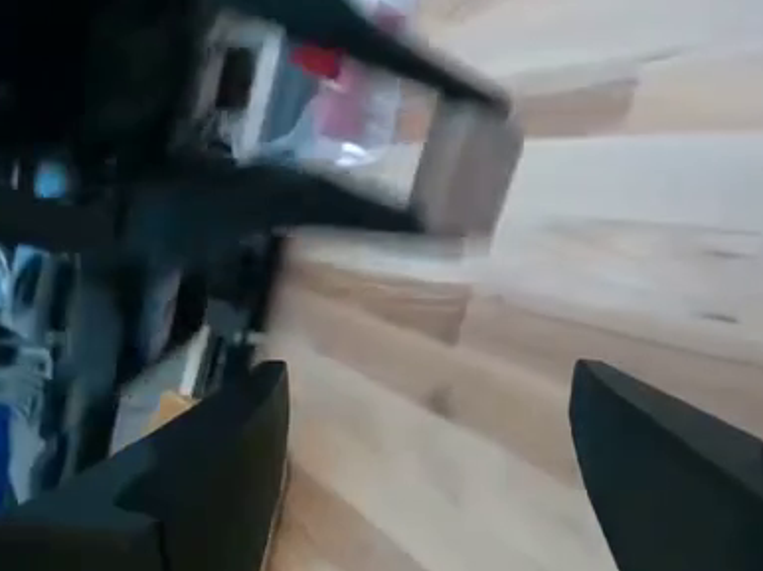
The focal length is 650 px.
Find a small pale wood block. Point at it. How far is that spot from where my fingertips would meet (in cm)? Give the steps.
Where the fingertips would meet: at (434, 390), depth ≈ 10.9 cm
Small pale wood block: at (473, 147), depth ≈ 16.3 cm
Ahead = object depth - fingertip depth = 16.3 - 10.9 = 5.4 cm
Right of the fingertips ≈ 1.5 cm
Down from the fingertips ≈ -5.2 cm
Total distance = sqrt(ahead^2 + right^2 + down^2) = sqrt(5.4^2 + 1.5^2 + (-5.2)^2) = 7.6 cm
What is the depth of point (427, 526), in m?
0.389
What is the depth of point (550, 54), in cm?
37.9
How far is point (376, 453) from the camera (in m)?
0.446
